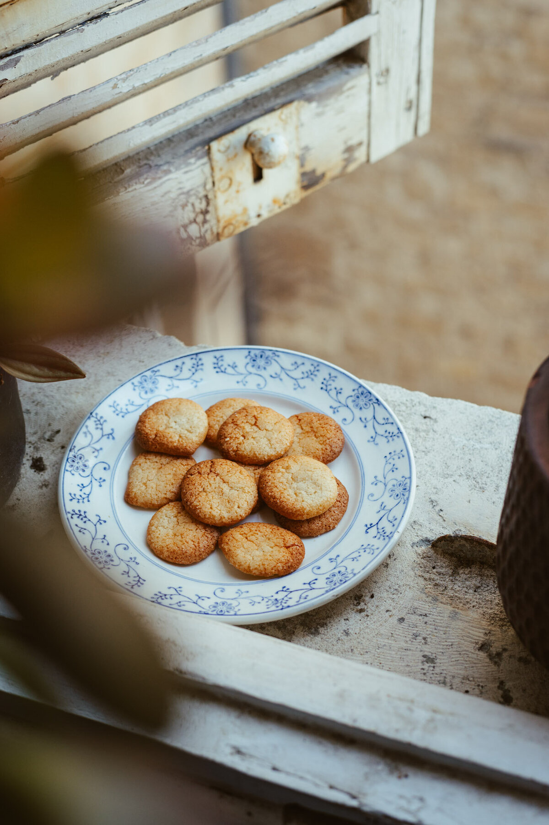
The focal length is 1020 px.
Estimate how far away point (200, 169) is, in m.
0.88
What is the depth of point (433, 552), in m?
0.69
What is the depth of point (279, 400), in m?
0.79
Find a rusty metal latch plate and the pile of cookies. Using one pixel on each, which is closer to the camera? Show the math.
Rusty metal latch plate: at (250, 181), depth ~ 93.5 cm
Pile of cookies: at (235, 482), depth ~ 68.9 cm
Comparison: 68.9 < 93.5
Answer: pile of cookies
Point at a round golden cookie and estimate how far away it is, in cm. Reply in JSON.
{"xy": [262, 549], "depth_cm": 66.3}
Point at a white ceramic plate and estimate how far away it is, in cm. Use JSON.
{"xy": [214, 577], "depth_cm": 66.6}
